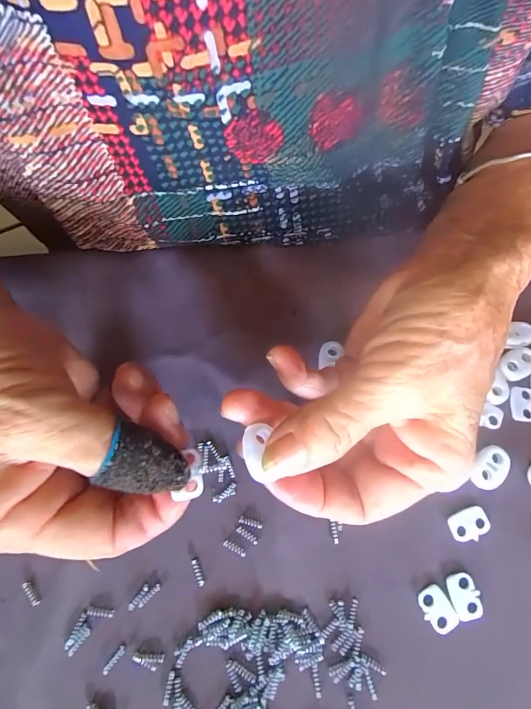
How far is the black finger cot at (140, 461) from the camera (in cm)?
14.0
